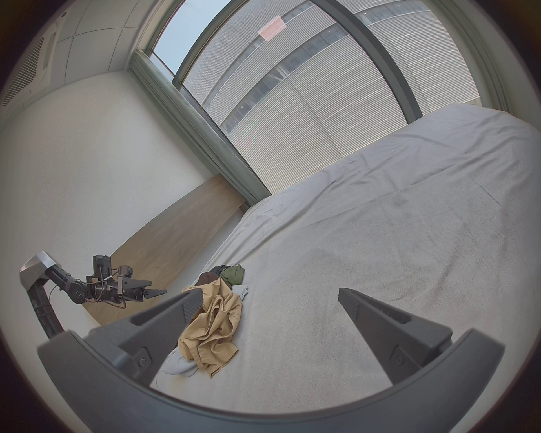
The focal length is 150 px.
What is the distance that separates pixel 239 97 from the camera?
1031 mm

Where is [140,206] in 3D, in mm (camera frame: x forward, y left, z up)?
(832, 923, 78)

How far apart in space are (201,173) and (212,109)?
649 millimetres

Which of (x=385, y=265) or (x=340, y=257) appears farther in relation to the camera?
(x=340, y=257)

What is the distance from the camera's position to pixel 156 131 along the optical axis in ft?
3.528

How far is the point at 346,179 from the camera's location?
610 millimetres

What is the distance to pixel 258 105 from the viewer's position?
40.16 inches

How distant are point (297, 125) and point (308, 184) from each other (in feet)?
1.683

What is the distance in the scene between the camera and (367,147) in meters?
0.739

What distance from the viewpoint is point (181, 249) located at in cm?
88.5

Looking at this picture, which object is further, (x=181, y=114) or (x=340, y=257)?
(x=181, y=114)

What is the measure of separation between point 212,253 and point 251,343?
926mm

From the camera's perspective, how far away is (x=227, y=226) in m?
1.317

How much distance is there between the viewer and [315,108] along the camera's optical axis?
89.4 cm

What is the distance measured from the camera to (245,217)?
1262 millimetres

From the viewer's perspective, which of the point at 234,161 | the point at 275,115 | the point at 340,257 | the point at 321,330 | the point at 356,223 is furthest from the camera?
the point at 234,161

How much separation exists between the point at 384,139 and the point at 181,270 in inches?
58.56

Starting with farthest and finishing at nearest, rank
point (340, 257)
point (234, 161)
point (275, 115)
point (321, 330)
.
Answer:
point (234, 161) > point (275, 115) > point (340, 257) > point (321, 330)

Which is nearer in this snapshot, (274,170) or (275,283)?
(275,283)

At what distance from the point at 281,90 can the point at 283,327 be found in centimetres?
135.4

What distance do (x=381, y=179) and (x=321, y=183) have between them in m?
0.368

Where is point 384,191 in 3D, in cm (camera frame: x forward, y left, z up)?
(37.5, -35.2, 7.8)

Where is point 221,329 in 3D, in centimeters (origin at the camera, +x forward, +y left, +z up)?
(30.6, 12.3, -28.5)
